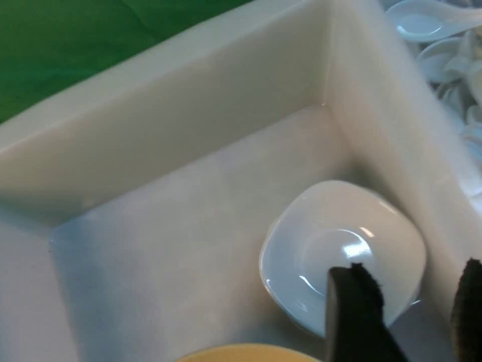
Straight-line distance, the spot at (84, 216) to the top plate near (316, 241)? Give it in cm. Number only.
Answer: 25.8
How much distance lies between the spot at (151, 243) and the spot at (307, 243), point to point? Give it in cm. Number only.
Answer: 16.9
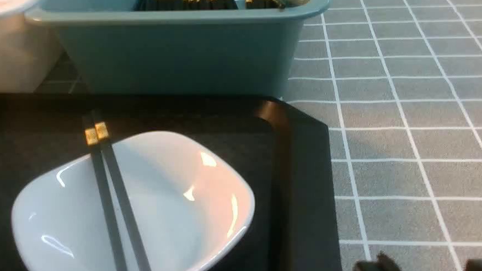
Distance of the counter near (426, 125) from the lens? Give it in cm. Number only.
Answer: 39.2
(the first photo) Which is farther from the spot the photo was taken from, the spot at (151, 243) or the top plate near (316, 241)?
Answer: spot at (151, 243)
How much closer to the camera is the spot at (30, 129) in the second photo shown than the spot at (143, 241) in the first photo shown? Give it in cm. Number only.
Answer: 7.3
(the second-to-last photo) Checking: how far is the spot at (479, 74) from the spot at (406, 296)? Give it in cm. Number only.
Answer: 19.7
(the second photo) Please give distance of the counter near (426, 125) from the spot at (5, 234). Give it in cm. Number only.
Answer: 31.1
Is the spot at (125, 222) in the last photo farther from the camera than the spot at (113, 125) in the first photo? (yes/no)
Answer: No.
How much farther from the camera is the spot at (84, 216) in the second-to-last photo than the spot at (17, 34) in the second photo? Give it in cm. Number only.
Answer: 9.6
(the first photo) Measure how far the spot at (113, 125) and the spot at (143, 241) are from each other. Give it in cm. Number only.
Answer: 14.2
